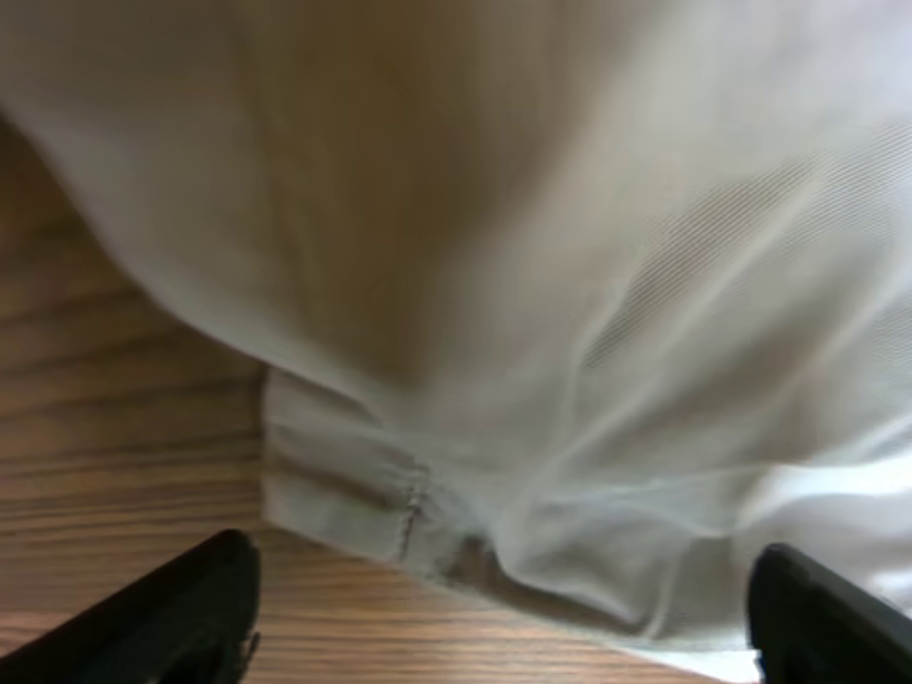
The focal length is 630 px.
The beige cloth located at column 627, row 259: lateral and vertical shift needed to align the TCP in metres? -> 0.018 metres right / 0.044 metres up
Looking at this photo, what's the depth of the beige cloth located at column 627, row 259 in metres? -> 0.089 metres
